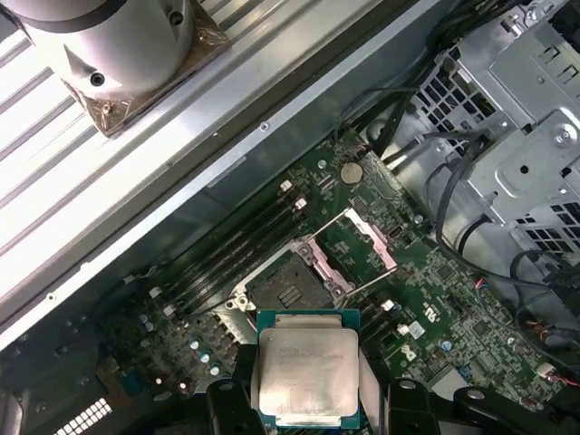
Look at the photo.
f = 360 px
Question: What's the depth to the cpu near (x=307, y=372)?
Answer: Maybe 153mm.

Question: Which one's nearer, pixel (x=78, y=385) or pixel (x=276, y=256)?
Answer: Pixel (x=78, y=385), I think.

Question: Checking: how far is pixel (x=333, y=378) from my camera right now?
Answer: It's about 153mm away.

